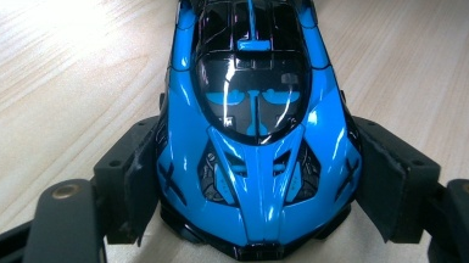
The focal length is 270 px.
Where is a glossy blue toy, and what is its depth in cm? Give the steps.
Location: (258, 144)
Edges: (161, 115), (350, 115)
Size in the image = 350 - 161 = 189 px
True size ~ 5.8 cm
Distance = focal length * true size / size in the image = 270 * 5.8 / 189 = 8.3 cm
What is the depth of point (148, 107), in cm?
12.0
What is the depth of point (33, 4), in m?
0.157
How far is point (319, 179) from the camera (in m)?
0.074
